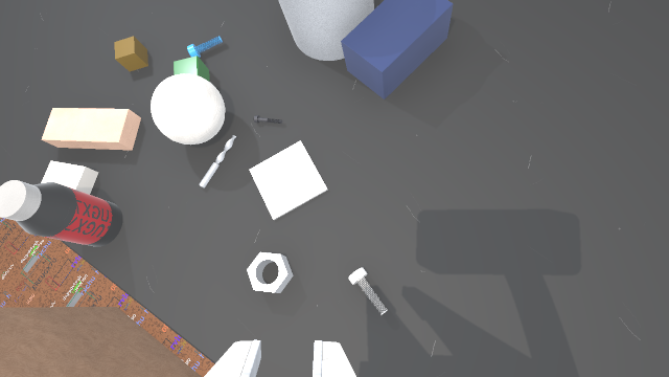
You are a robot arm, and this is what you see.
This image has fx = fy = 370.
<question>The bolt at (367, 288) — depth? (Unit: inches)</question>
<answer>12 in</answer>
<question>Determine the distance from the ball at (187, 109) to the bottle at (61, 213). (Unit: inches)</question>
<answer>5 in</answer>
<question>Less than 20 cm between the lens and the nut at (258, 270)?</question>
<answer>No</answer>
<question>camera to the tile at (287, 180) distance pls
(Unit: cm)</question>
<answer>35 cm</answer>
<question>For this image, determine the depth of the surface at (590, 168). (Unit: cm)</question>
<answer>31 cm</answer>
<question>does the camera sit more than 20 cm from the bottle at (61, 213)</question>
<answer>Yes</answer>
